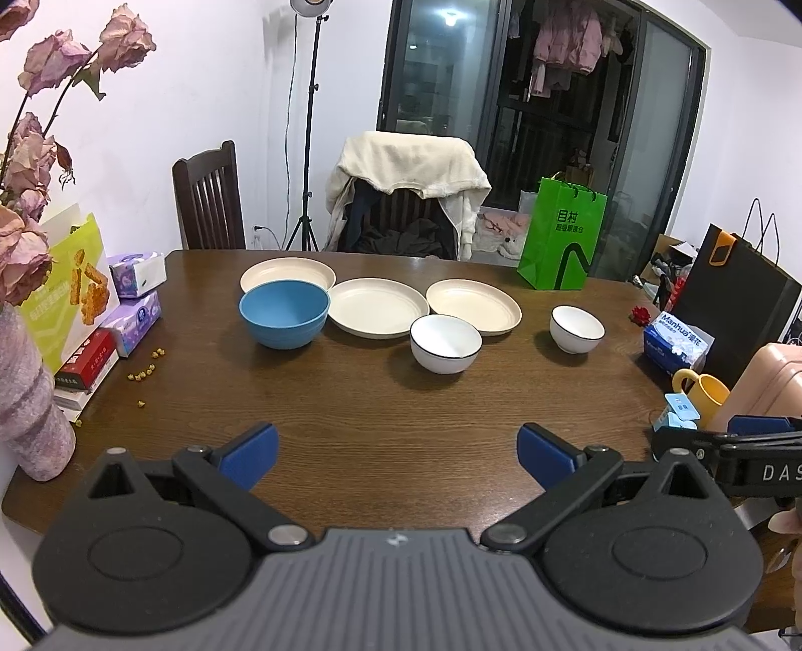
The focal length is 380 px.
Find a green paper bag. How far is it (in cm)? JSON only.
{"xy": [566, 213], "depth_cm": 79.5}
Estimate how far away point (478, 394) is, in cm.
56.4
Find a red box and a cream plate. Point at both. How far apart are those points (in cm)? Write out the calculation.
Red box: pixel (101, 342), depth ≈ 45.0 cm
Cream plate: pixel (471, 301), depth ≈ 78.4 cm
Offset across the image ≈ 62.5 cm
Depth offset = 78.4 − 45.0 = 33.4 cm
Straight-line distance = √(offset across the image² + depth offset²) = √(62.5² + 33.4²) = 70.9 cm
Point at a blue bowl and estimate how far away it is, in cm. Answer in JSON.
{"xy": [282, 313], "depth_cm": 63.6}
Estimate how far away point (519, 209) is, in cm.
381.1
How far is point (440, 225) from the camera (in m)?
1.61
